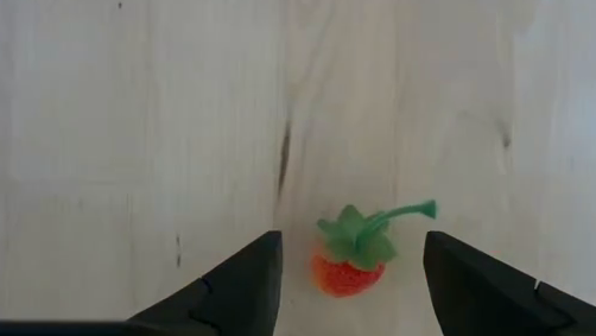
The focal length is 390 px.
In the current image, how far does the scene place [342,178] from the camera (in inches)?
5.86

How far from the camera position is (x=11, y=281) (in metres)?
0.140

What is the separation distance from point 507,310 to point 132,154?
132 millimetres

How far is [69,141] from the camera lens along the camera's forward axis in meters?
0.145

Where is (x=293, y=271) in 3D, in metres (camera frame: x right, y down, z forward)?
(-0.002, 0.039, 0.146)

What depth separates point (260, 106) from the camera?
149 mm

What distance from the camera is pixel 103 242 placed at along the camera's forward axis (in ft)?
0.471

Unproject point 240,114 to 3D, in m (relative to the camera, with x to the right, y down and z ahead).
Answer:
(-0.022, -0.020, 0.149)

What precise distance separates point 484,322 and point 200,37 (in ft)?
0.434

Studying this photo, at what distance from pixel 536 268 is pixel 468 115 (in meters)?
0.069

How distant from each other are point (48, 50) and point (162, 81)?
43 millimetres

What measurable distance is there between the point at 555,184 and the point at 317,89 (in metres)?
0.106

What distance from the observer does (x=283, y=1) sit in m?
0.148

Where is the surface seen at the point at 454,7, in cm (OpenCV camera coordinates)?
(6.3, -6.4, 15.4)

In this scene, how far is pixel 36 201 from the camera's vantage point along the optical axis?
0.143 metres

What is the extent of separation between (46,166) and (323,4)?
0.120 metres

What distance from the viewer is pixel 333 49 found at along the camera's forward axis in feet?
0.492

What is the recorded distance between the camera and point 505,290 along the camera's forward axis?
0.068 m
